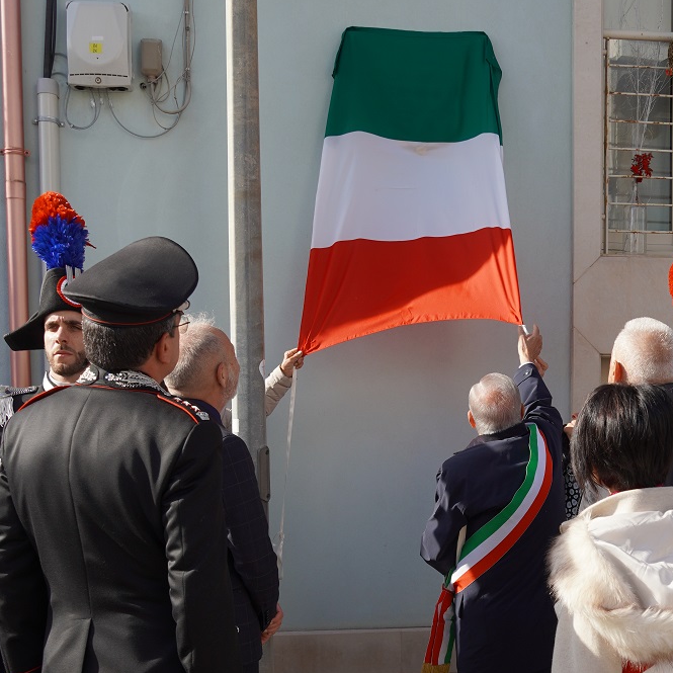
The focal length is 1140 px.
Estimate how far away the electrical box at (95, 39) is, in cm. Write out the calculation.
Edges: (100, 1), (100, 88)
Physical size ≈ 35.7 cm
Size in pixels = 88 − 1 = 87 px
Depth = focal length × physical size ÷ size in pixels = 1140 × 35.7 ÷ 87 = 467.8 cm
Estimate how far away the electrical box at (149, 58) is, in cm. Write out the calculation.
Edges: (151, 38), (151, 82)
Physical size ≈ 18.4 cm
Size in pixels = 82 − 38 = 44 px
Depth = focal length × physical size ÷ size in pixels = 1140 × 18.4 ÷ 44 = 476.7 cm
